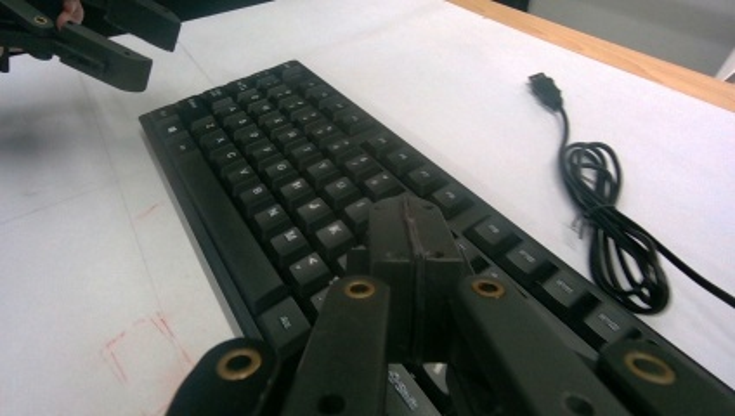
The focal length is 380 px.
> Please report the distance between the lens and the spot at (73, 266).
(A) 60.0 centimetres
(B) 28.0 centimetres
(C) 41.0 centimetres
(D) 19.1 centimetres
(D)
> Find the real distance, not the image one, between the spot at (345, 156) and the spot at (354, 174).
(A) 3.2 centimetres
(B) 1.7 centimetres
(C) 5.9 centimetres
(B)
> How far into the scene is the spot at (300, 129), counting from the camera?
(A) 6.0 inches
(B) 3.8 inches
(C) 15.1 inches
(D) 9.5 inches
(D)
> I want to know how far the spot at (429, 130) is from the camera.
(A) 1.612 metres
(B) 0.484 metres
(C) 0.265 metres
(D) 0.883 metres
(C)
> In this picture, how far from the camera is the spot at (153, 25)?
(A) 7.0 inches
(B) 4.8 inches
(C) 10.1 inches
(C)
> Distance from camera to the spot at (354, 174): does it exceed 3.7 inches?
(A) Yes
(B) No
(A)
